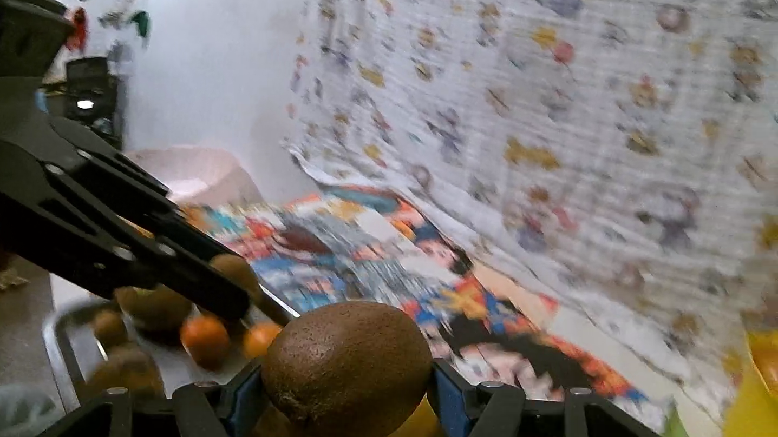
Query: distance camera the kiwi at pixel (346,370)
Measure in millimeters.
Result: About 116 mm
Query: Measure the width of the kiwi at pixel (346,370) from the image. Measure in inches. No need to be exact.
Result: About 2 in
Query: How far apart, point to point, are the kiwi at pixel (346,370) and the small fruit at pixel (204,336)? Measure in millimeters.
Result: About 190 mm
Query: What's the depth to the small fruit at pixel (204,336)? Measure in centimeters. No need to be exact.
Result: About 27 cm
